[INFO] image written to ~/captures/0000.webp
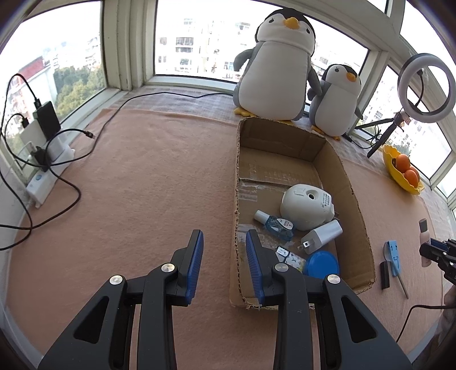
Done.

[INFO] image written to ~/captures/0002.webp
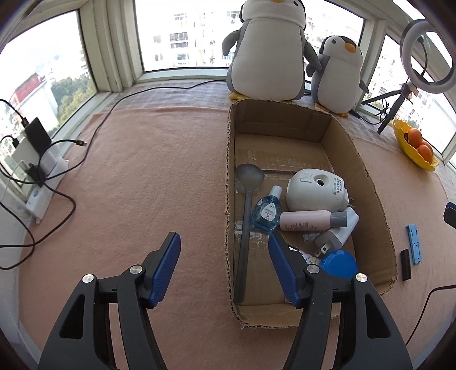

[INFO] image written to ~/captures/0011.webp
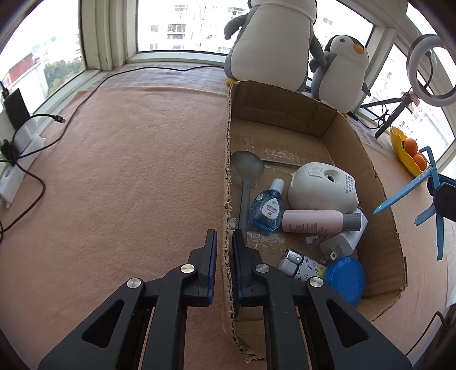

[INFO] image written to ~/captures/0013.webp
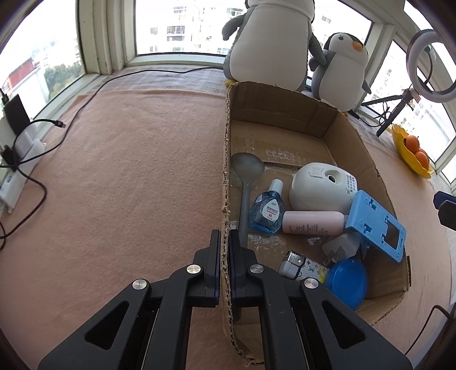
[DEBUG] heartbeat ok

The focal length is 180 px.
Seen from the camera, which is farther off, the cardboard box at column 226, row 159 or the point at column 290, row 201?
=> The point at column 290, row 201.
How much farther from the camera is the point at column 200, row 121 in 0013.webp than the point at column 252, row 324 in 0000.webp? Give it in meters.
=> 0.08 meters.
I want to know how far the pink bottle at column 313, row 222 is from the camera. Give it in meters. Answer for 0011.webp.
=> 0.13 meters.
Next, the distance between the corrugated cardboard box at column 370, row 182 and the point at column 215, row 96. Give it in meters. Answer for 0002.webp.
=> 0.35 meters.
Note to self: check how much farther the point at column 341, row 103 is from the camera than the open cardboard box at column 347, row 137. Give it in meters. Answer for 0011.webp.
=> 0.12 meters.
